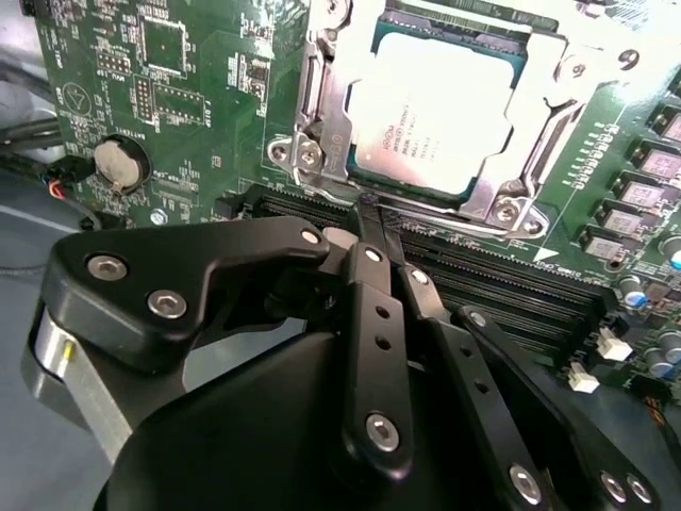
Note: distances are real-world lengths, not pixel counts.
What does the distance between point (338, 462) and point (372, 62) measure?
106mm

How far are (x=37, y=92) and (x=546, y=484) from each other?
227mm

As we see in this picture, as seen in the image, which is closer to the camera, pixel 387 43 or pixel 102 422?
pixel 102 422

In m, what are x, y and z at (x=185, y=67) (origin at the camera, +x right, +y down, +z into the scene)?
(-0.053, -0.064, 0.145)

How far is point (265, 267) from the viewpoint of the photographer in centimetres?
9.8

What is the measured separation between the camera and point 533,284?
15.8 cm

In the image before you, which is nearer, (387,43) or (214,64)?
(387,43)

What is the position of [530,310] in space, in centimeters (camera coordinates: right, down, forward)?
(7.5, 2.2, 16.4)

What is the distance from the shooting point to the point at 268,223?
107mm

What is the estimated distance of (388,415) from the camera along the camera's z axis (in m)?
0.07

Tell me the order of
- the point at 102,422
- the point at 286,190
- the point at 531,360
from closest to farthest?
the point at 102,422
the point at 531,360
the point at 286,190

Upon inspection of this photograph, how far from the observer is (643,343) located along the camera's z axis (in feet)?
0.53

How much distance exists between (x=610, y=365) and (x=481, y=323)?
74mm

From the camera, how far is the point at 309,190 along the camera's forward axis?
0.509 ft

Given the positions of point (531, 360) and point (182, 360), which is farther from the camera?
point (531, 360)

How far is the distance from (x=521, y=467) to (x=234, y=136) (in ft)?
0.45

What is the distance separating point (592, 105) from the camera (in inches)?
4.77

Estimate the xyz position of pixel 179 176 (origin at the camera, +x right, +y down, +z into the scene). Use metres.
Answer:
(-0.065, -0.032, 0.172)

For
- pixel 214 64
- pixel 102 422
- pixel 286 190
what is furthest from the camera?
pixel 286 190

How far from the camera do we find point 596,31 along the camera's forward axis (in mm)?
110

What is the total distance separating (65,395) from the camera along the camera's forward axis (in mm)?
76

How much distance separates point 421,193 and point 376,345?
7.9cm
